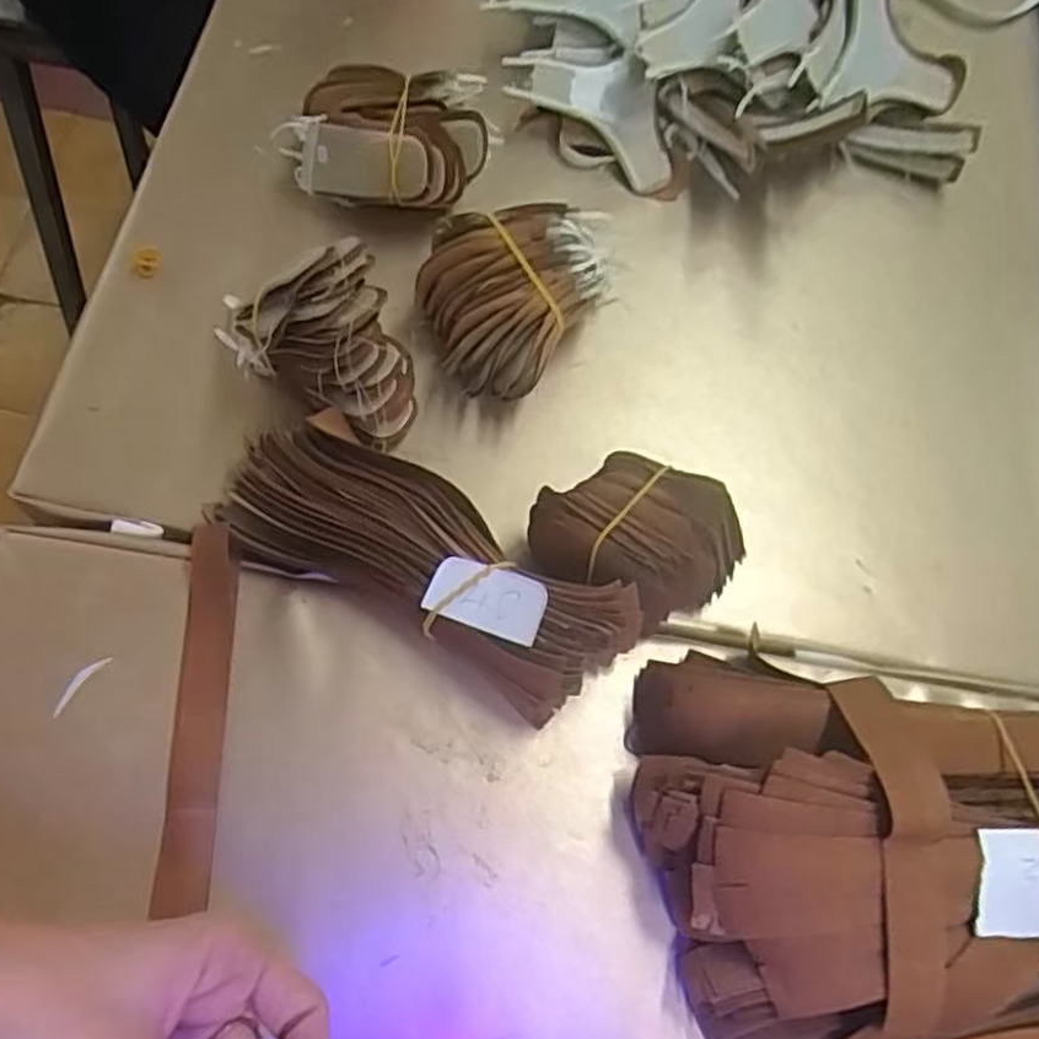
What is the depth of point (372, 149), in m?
0.417
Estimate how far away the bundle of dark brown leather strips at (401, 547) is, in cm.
35.9
